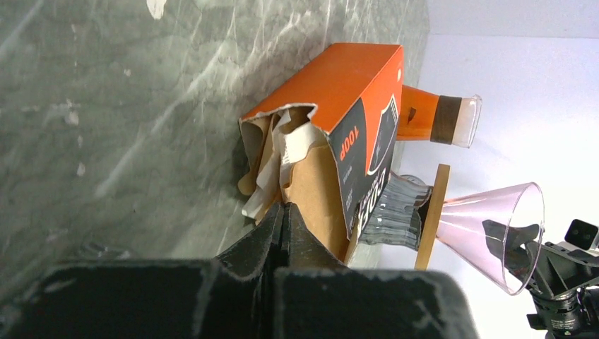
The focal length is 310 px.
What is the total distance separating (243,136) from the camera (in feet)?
0.53

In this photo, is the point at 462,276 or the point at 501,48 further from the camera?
the point at 462,276

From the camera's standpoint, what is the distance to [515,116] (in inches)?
29.55

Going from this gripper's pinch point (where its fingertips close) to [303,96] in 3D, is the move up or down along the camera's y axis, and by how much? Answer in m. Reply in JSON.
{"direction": "up", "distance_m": 0.057}

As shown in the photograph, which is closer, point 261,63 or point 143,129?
point 143,129

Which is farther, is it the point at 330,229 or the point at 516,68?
the point at 516,68

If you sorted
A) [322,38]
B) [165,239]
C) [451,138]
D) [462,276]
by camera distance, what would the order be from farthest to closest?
1. [462,276]
2. [451,138]
3. [322,38]
4. [165,239]

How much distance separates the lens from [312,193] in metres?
0.16

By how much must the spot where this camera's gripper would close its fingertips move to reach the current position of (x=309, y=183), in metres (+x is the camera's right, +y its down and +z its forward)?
(0.011, -0.011, 0.005)

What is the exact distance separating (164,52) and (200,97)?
0.02m

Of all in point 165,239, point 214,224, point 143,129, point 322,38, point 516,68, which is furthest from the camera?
point 516,68

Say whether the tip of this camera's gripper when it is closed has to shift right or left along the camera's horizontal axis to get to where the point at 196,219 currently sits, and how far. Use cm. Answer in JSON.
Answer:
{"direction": "left", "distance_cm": 4.3}

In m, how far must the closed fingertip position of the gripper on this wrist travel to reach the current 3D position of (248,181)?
0.03

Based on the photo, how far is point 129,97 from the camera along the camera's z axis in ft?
0.34

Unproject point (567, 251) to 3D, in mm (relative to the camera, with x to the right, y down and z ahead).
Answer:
(411, 123, 462)

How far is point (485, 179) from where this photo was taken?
2.580 ft

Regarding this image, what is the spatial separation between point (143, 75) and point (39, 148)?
40mm

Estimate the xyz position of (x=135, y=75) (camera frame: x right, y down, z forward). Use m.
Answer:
(-0.056, -0.033, 0.103)

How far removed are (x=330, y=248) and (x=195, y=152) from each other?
0.311ft

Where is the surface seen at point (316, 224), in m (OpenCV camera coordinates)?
(0.010, 0.029, 0.166)

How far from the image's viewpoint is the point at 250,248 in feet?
0.29

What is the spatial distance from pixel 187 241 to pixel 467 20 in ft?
2.63

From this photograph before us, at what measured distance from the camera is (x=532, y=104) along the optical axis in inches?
28.89

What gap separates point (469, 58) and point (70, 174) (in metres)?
0.91

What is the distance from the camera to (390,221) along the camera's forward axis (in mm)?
320

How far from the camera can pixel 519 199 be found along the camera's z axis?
0.29m

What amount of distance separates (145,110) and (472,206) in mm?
314
